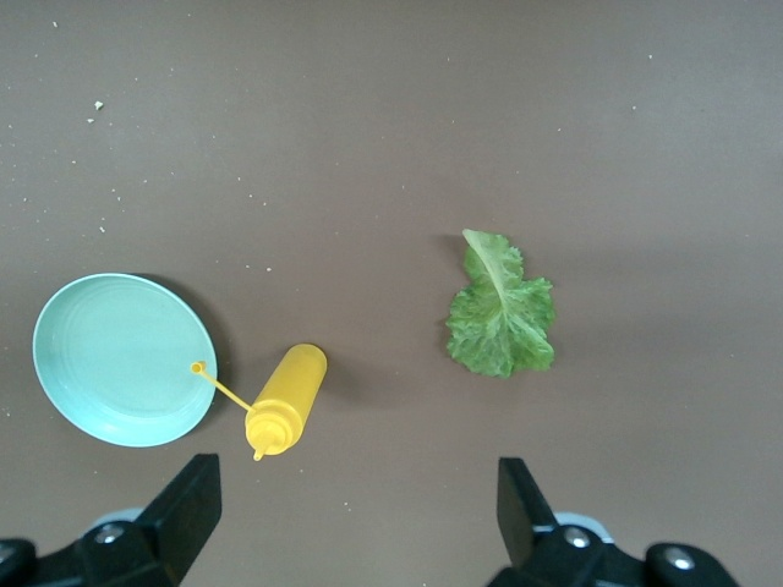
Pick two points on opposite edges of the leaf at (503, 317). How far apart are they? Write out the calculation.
Real span ≈ 13.9 cm
Endpoints: (493, 376), (516, 248)
Span in the image = √((516 - 493)² + (376 - 248)²) = 130 px
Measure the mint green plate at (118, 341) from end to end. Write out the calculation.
Real span ≈ 19.7 cm
Endpoints: (34, 360), (215, 360)
Span in the image = 215 - 34 = 181 px
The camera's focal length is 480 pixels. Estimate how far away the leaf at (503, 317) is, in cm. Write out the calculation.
Distance = focal length × real span / span in the image = 480 × 13.9 / 130 = 51.3 cm
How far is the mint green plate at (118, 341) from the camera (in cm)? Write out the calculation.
Distance = focal length × real span / span in the image = 480 × 19.7 / 181 = 52.2 cm
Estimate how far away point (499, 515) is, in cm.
14.3
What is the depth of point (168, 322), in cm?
51.0
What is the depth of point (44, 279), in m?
0.509
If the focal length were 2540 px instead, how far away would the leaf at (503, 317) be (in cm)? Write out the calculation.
Distance = focal length × real span / span in the image = 2540 × 13.9 / 130 = 271.6 cm
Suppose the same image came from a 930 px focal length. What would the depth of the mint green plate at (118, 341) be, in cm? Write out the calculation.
Distance = focal length × real span / span in the image = 930 × 19.7 / 181 = 101.2 cm
